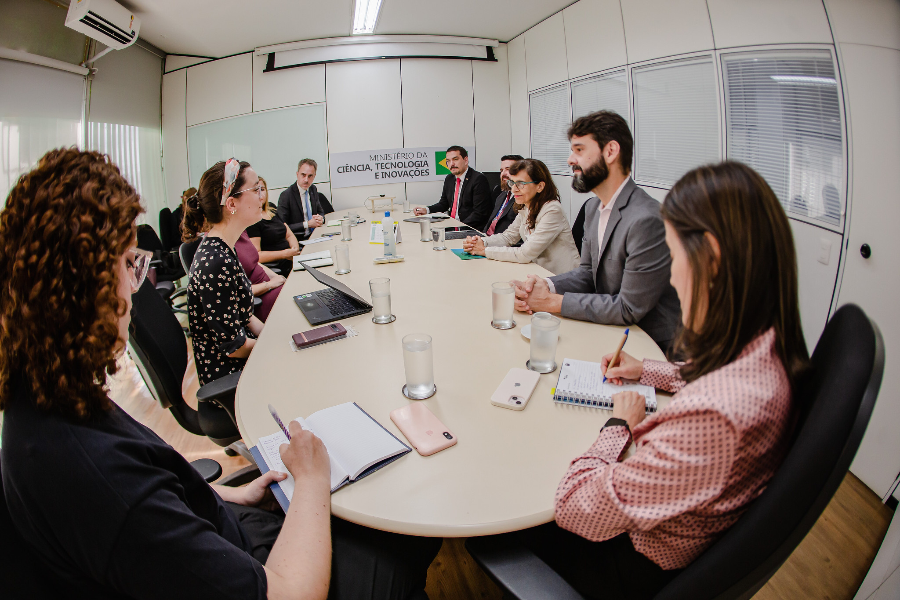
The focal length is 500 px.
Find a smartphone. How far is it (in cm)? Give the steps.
Pixel: (423, 428)
Edge pixels: (396, 409), (448, 447)
Apparent size = √((448 − 396)² + (447 − 409)²) = 64 px
Real size ≈ 12.4 cm
Depth = focal length × real size / apparent size = 500 × 12.4 / 64 = 96.9 cm
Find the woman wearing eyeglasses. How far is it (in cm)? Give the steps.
Pixel: (221, 270)
Edge pixels: (218, 378), (225, 162)
Apparent size = √((225 − 218)² + (378 − 162)²) = 216 px
Real size ≈ 67.7 cm
Depth = focal length × real size / apparent size = 500 × 67.7 / 216 = 156.7 cm
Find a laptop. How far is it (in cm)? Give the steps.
Pixel: (329, 300)
Edge pixels: (294, 296), (371, 308)
Apparent size = √((371 − 294)² + (308 − 296)²) = 78 px
Real size ≈ 25.2 cm
Depth = focal length × real size / apparent size = 500 × 25.2 / 78 = 161.5 cm
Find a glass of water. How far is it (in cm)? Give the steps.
Pixel: (419, 366)
Edge pixels: (416, 334), (419, 399)
Apparent size = √((419 − 416)² + (399 − 334)²) = 65 px
Real size ≈ 14.0 cm
Depth = focal length × real size / apparent size = 500 × 14.0 / 65 = 107.7 cm
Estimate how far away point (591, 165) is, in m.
1.692
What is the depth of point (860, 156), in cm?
170.3
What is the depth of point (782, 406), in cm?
67.1
